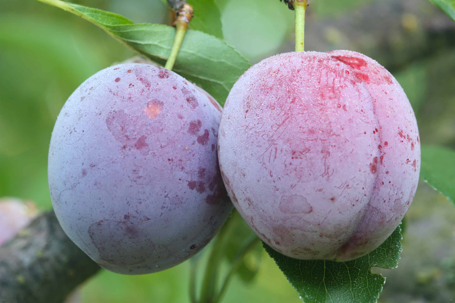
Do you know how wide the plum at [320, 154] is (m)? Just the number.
0.044
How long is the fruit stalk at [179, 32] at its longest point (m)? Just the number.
0.018
